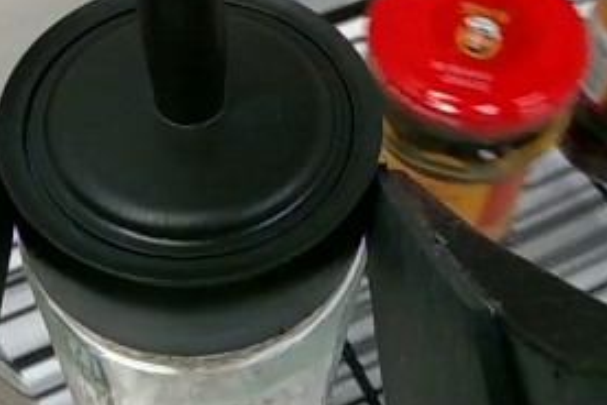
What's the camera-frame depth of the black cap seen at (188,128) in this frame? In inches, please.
5.3
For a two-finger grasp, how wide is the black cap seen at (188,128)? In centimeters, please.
6.1
